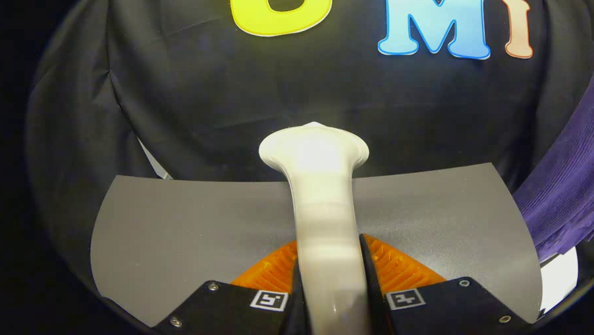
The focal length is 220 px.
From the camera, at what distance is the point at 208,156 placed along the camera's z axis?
732 millimetres

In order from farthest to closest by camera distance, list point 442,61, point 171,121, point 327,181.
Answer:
point 171,121 → point 442,61 → point 327,181

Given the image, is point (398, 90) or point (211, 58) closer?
point (211, 58)

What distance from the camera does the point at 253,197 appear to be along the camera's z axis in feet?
0.677

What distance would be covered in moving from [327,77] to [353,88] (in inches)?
3.32

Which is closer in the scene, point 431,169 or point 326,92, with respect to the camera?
point 326,92

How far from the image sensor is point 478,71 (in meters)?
0.431

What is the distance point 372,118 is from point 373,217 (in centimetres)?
53.6

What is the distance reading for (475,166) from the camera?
17.9 cm

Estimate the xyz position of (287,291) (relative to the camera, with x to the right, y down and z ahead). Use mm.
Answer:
(-7, 66, 86)

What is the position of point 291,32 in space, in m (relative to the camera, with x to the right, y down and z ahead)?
(-0.032, -0.394, 0.456)

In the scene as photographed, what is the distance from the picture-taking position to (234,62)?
51.1cm

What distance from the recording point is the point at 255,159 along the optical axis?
0.760 m

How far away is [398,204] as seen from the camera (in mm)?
174

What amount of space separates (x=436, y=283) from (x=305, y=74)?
595 mm

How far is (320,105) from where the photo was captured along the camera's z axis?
61.1 cm

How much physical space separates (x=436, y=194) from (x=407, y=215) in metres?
0.040

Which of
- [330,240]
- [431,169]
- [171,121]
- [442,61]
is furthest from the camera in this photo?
[431,169]

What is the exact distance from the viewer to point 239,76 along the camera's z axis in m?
0.540

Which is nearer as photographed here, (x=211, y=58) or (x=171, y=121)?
(x=211, y=58)

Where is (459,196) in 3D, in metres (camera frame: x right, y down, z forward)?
(0.150, 0.036, 0.160)

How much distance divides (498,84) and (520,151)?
0.501 m

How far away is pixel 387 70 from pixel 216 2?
1.752ft
